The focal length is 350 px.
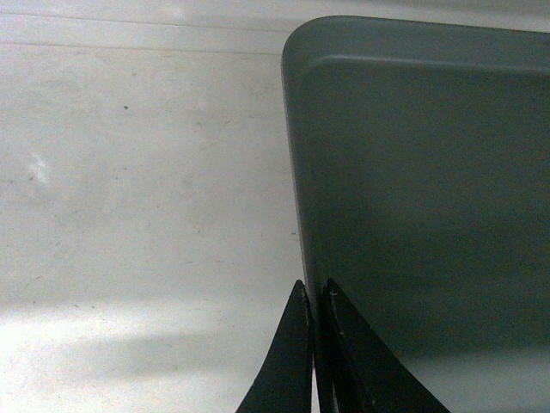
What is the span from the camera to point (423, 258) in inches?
4.48

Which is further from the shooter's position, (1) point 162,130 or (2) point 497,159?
(1) point 162,130

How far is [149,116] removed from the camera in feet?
0.84

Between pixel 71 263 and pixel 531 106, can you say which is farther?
pixel 71 263

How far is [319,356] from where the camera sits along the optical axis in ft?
0.28

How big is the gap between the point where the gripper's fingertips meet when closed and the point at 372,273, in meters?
0.02

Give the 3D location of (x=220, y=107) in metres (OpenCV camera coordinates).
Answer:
(-0.046, -0.081, 0.266)

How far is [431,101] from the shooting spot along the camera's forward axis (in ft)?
0.51

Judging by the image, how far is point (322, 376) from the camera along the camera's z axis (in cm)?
8.2

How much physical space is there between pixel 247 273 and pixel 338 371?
12.2 cm

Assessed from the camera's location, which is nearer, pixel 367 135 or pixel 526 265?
pixel 526 265

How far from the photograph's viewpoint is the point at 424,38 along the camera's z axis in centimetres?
16.3

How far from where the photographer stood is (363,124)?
14.3 cm

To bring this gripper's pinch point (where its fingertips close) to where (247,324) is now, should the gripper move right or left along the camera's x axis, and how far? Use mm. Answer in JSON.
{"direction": "left", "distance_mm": 26}

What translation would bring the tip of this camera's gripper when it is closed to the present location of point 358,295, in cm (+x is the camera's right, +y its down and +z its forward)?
(1.5, 0.3, 0.6)

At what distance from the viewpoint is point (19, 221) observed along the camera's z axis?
0.663 ft

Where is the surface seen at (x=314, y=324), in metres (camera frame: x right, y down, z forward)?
(0.009, 0.030, 0.093)

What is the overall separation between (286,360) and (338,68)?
132 millimetres

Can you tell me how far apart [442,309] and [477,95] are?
0.370 feet

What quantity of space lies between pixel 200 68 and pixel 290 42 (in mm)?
161

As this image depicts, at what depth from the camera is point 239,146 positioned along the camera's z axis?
9.70 inches

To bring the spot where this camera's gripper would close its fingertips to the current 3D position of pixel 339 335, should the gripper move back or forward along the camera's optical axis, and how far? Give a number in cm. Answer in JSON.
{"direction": "back", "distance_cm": 2.3}

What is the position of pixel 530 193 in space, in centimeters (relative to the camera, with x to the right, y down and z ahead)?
(9.9, -0.8, 13.5)

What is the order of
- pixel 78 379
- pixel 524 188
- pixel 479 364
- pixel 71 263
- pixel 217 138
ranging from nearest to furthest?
pixel 479 364
pixel 524 188
pixel 78 379
pixel 71 263
pixel 217 138

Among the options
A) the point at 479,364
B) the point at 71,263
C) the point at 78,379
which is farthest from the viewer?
the point at 71,263

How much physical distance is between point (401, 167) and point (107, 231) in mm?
167

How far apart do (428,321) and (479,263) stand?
3.0 cm
